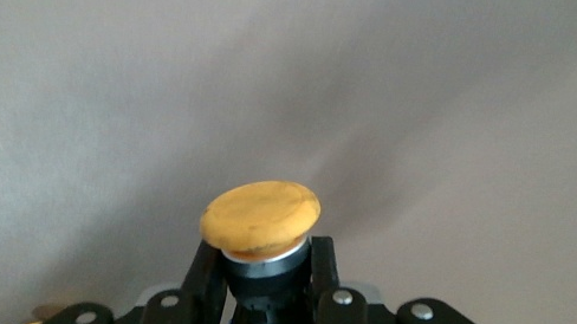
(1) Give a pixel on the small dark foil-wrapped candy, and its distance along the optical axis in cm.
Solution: The camera can't see the small dark foil-wrapped candy from here.
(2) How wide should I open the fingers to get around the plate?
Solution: I can't find the plate in this picture.
